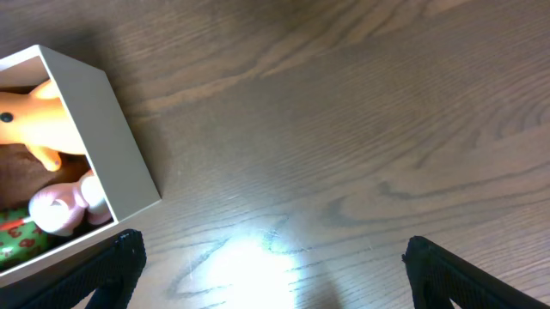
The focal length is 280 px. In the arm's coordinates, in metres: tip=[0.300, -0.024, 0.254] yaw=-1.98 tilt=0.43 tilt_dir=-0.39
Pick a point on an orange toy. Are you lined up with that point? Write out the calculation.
Orange toy: pixel (37, 125)
Where the gripper would land: (275, 181)
Error right in the image: about -0.252 m
Error up in the image: about 0.064 m
Image right, in the arm's axes = (cos(yaw), sin(yaw)) = (cos(-1.98), sin(-1.98)) = (-0.398, -0.917)
Image up, in the arm's axes = (-sin(yaw), cos(yaw)) = (0.917, -0.398)
Move = error right * image right + error up * image up = -0.252 * (-0.398, -0.917) + 0.064 * (0.917, -0.398) = (0.159, 0.206) m
Target = tip + move = (0.300, -0.024) + (0.159, 0.206) = (0.459, 0.182) m
Length of the move = sqrt(0.159^2 + 0.206^2) = 0.260 m
Lined up (within 0.02 m)? 0.260 >= 0.02, so no
